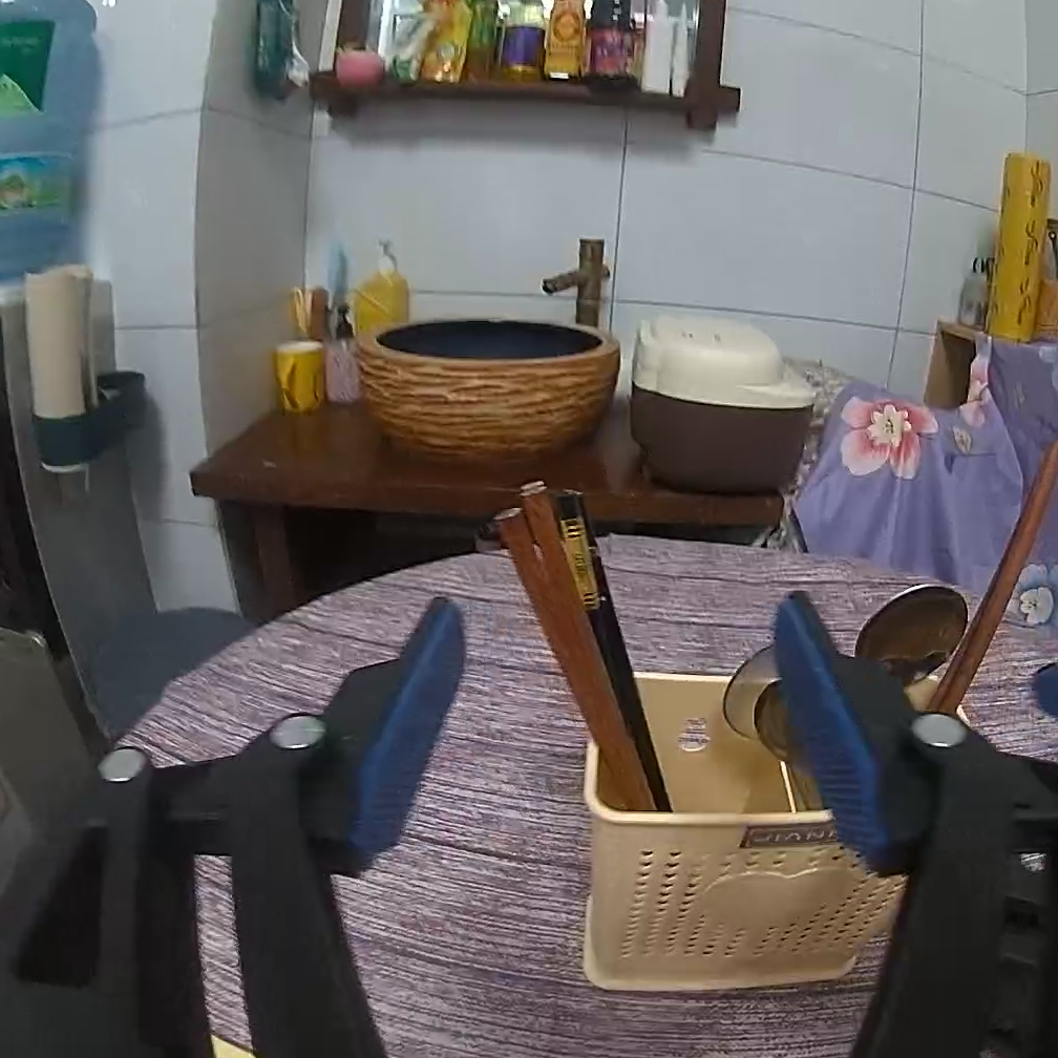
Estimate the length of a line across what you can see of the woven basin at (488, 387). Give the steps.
Physical size: about 34.1 cm
Edge pixels: (361, 390), (613, 390)
Apparent size = 613 - 361 = 252 px
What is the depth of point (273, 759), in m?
0.067
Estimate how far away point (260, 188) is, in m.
0.852
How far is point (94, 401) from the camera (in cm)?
57.7
